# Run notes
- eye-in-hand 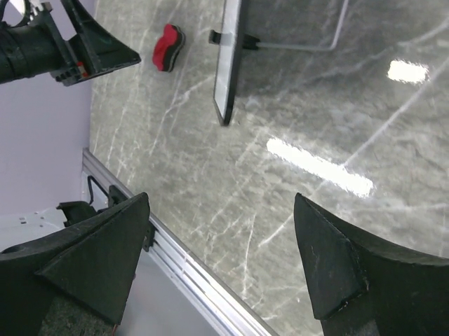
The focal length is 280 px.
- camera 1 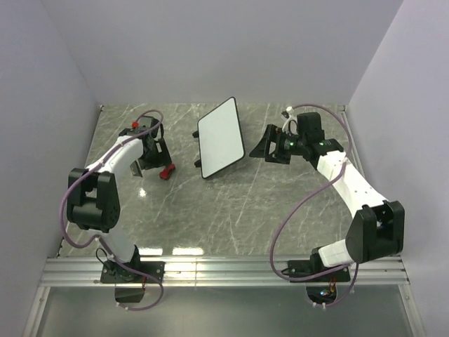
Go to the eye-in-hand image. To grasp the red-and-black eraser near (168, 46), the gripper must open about 3.8 cm.
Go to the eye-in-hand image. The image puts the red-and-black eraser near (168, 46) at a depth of 43.4 cm.
